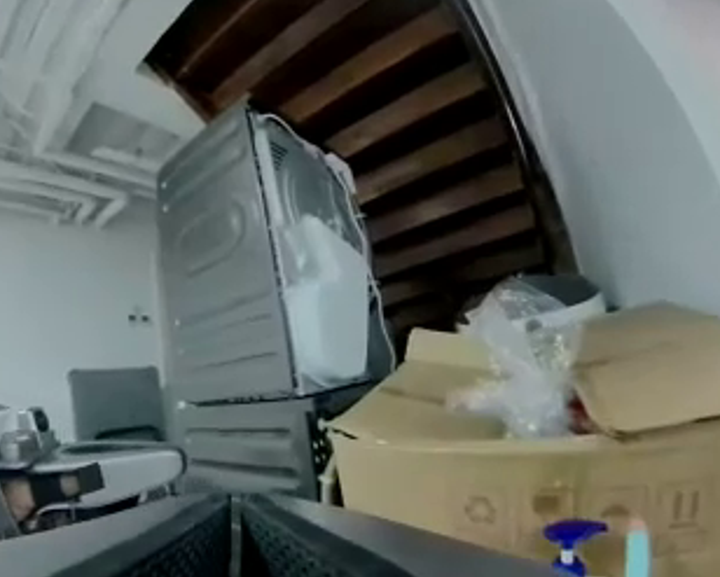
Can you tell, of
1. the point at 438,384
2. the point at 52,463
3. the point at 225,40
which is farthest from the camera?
the point at 225,40

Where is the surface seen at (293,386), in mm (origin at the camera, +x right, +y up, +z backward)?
(-144, -223, -770)

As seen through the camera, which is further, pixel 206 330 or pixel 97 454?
pixel 206 330

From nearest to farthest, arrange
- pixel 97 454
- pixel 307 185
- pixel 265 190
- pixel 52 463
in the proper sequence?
pixel 52 463
pixel 97 454
pixel 265 190
pixel 307 185

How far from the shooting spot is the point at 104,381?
173.0cm

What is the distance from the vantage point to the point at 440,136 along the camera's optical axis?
1.773m

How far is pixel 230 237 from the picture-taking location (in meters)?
0.889

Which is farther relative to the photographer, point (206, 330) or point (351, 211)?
point (351, 211)

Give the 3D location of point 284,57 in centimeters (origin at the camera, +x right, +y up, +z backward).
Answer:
(-27.6, 103.0, -140.3)

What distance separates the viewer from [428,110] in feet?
5.196

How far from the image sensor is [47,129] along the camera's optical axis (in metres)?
1.241

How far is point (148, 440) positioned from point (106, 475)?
7.370ft

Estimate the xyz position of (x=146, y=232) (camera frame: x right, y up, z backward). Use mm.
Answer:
(-1715, 498, -2507)

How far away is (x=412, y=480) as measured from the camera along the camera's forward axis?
0.355m

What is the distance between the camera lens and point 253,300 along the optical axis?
83.4cm

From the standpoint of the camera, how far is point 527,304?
490mm

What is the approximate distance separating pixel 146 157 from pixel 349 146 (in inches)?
47.51

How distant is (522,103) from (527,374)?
76.20 inches

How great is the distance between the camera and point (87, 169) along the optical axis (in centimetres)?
161.0

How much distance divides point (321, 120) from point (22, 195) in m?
1.969

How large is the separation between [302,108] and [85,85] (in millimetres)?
1055

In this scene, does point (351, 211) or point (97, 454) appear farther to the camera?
point (351, 211)

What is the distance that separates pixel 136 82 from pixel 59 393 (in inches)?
74.10
